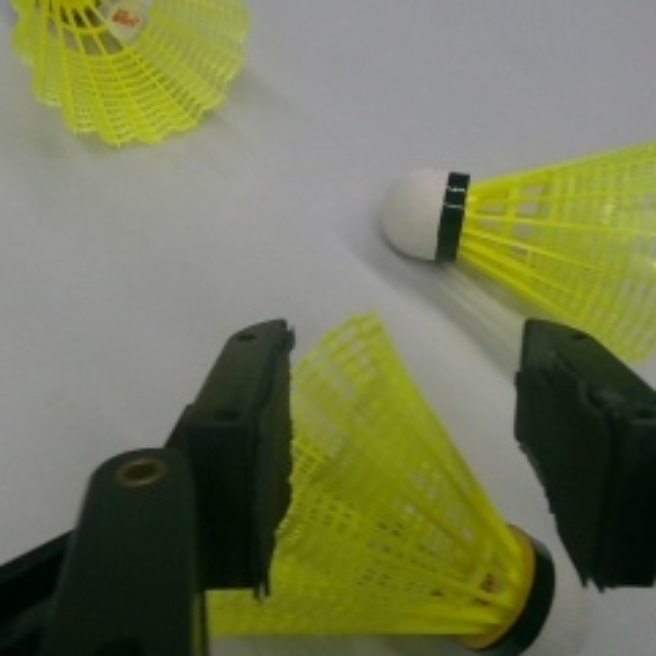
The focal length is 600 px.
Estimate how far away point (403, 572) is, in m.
0.096
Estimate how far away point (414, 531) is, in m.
0.096
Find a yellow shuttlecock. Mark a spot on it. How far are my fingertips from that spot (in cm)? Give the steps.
Where the fingertips would meet: pixel (401, 362), depth ≈ 11.2 cm
Yellow shuttlecock: pixel (135, 61), depth ≈ 19.0 cm
Ahead = object depth − fingertip depth = 19.0 − 11.2 = 7.8 cm
Right of the fingertips ≈ -7.9 cm
Down from the fingertips ≈ -9.2 cm
Straight-line distance = √(ahead² + right² + down²) = √(7.8² + (-7.9)² + (-9.2)²) = 14.4 cm
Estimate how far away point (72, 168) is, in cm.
17.1
